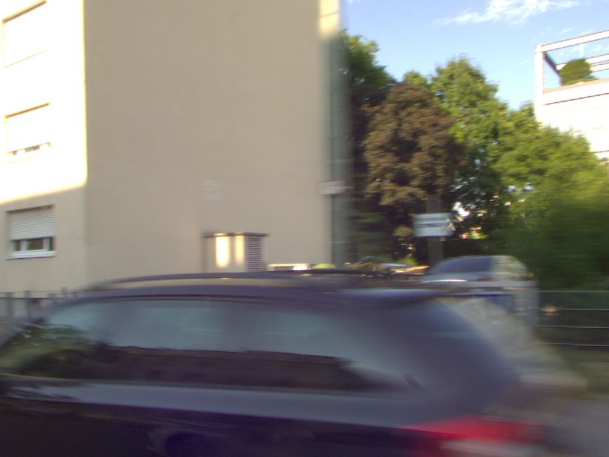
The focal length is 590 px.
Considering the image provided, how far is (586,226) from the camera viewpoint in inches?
334

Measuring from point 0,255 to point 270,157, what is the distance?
9823 millimetres

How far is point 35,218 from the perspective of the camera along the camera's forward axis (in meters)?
16.9

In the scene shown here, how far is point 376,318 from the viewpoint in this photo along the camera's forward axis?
2.28m

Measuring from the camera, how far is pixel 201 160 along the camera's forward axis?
19.1m

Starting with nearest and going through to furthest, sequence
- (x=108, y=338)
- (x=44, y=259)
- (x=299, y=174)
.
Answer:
(x=108, y=338), (x=44, y=259), (x=299, y=174)

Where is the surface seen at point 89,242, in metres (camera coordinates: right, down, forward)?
(-5.71, 0.37, 15.43)

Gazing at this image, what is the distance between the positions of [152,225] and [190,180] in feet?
7.02

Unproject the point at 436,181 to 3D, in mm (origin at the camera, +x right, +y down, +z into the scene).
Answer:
(5619, -1903, 25630)

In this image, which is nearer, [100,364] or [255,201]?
[100,364]

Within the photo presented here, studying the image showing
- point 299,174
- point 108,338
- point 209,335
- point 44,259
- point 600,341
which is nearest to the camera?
point 209,335

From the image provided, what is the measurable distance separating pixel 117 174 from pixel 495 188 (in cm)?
2557

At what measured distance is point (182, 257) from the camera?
18206mm

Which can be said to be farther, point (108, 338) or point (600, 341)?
point (600, 341)

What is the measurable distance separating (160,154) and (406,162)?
1249 cm

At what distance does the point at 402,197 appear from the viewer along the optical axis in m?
24.4

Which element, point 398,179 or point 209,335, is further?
point 398,179

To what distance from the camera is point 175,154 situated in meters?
18.2

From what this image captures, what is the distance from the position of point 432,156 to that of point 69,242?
16742mm

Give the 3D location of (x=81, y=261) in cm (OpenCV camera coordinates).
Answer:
(-596, 84, 1548)

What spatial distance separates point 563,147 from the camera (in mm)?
33637

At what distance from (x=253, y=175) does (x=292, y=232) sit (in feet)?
10.1

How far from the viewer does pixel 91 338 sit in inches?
112
